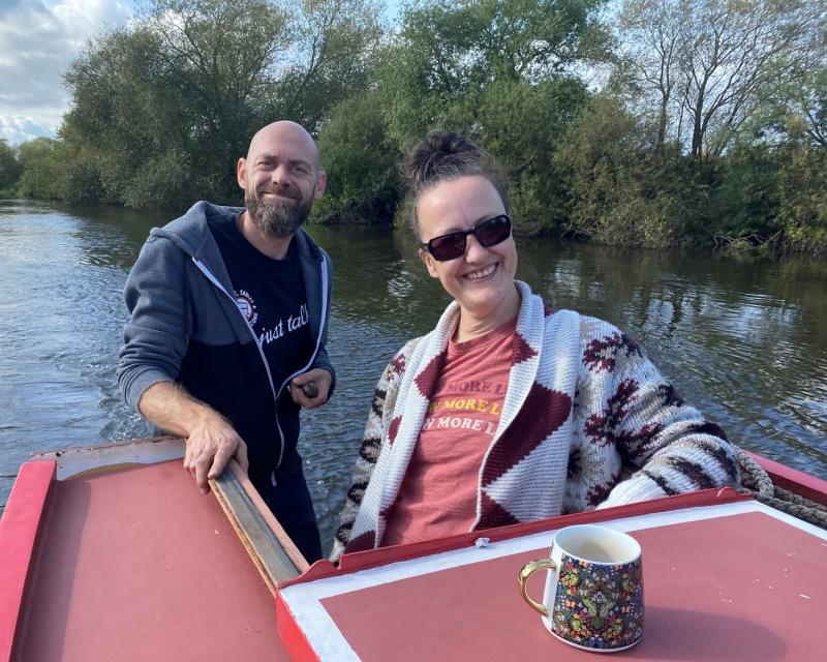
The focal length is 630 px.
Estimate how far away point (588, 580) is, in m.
0.926
